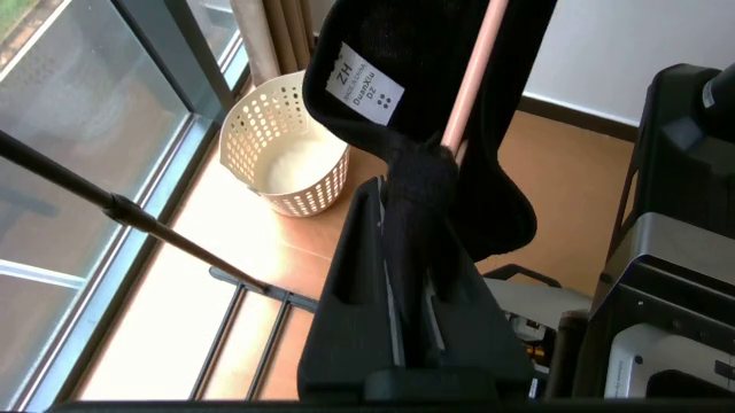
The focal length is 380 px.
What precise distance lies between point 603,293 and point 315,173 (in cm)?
107.5

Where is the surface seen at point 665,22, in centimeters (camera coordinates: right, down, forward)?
(82.6, -50.3, 100.4)

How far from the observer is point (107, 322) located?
47.27 inches

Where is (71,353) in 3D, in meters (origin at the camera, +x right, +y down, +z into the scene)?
(-0.906, 0.462, 1.136)

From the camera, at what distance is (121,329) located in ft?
3.97

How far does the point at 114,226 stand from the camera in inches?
49.29

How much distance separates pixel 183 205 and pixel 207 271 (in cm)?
27.7

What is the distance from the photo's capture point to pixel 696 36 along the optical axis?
3.311 ft

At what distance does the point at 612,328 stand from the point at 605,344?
0.02 metres

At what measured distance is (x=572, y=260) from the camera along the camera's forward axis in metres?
1.22

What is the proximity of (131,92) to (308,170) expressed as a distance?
0.61 meters

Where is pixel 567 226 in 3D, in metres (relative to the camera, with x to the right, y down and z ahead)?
(0.701, 0.071, 1.264)

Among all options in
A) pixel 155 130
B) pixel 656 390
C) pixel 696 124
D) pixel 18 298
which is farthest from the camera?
pixel 155 130

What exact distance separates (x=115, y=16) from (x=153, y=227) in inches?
32.14

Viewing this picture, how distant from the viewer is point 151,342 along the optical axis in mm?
1193

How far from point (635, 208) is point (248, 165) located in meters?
1.11

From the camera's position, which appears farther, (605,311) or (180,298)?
(180,298)

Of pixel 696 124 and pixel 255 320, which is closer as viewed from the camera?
pixel 696 124

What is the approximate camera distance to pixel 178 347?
46.57 inches

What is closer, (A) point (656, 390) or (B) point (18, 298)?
(A) point (656, 390)

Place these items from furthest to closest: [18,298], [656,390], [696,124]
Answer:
1. [18,298]
2. [696,124]
3. [656,390]

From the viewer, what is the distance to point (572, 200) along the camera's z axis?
1.30m

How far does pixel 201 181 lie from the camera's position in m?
1.40
